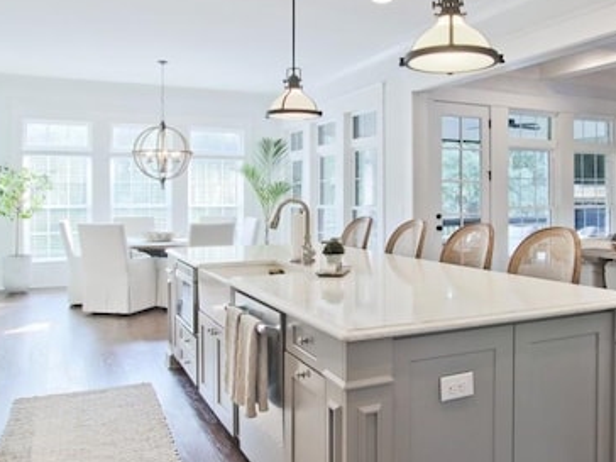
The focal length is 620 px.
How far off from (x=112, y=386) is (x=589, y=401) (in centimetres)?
321

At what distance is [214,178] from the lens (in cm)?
1015

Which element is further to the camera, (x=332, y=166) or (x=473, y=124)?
(x=332, y=166)

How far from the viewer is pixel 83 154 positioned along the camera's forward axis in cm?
937

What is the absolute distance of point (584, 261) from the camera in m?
6.30

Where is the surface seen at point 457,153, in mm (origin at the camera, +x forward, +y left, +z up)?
(7010, -1721, 890)

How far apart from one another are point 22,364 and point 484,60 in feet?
13.4

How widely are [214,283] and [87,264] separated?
4.14 meters

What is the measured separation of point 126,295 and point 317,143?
3.63 meters

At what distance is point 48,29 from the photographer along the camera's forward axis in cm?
645

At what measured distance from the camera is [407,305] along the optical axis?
87.1 inches

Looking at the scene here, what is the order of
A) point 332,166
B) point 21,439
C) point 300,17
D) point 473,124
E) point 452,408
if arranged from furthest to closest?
1. point 332,166
2. point 473,124
3. point 300,17
4. point 21,439
5. point 452,408

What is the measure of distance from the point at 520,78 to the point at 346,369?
6.38m

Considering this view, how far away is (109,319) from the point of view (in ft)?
22.4

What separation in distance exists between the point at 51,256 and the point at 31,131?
1.79 metres

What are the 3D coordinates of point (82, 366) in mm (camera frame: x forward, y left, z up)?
(4876, 1725, -1045)

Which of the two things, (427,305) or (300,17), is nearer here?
(427,305)

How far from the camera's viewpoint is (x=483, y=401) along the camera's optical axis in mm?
2026

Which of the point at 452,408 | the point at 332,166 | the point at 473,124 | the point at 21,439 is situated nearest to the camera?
the point at 452,408

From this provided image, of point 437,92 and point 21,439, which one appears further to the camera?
point 437,92

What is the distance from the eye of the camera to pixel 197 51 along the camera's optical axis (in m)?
7.24

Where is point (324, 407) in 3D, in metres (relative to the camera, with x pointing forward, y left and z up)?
(1.98, -0.05, -0.57)

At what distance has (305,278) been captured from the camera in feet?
9.92
